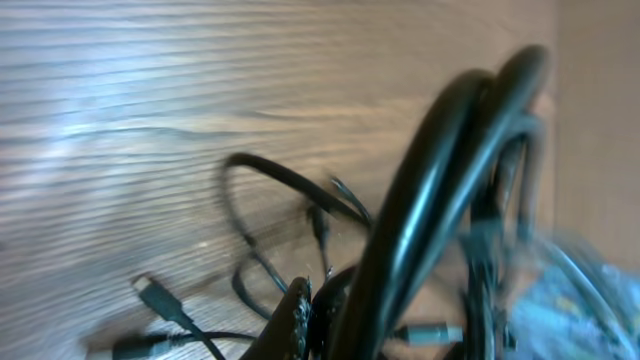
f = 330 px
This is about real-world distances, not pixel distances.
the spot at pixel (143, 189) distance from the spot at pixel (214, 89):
8 cm.
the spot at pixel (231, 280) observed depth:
23 cm.
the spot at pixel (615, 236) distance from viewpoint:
76 cm.
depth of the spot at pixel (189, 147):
21 cm.
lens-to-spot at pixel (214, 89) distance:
21 cm.
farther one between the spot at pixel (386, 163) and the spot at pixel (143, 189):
The spot at pixel (386, 163).
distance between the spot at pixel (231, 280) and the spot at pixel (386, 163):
20 cm.
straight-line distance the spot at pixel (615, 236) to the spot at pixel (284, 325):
100 cm.
